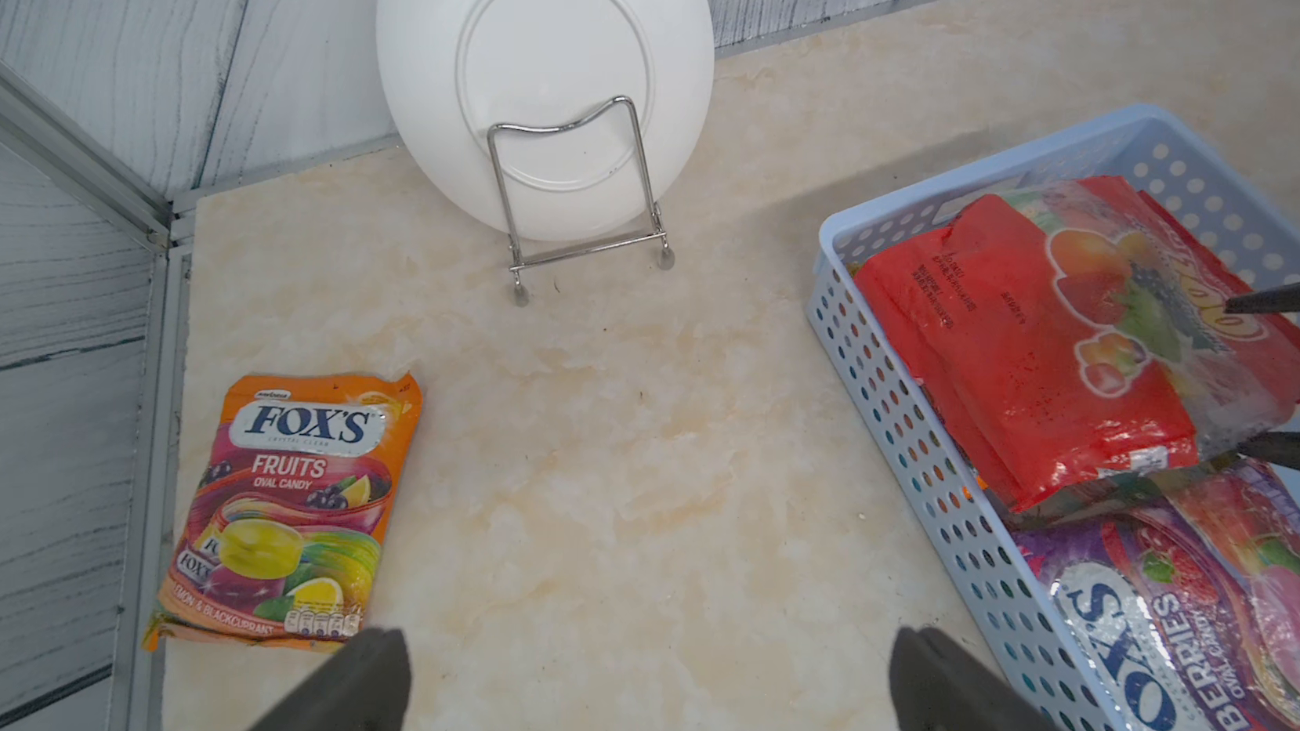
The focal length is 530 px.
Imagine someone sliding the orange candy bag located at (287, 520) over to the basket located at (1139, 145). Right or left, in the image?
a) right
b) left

a)

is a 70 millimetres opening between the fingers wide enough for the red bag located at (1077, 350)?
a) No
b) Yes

a)

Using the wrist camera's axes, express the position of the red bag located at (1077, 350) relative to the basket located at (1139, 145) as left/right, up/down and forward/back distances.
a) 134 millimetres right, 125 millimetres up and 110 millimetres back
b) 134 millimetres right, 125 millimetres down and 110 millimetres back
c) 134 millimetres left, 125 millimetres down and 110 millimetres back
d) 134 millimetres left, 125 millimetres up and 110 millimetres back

c)

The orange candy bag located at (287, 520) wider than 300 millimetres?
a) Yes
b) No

b)

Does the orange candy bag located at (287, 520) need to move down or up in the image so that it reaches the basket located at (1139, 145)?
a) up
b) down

a)

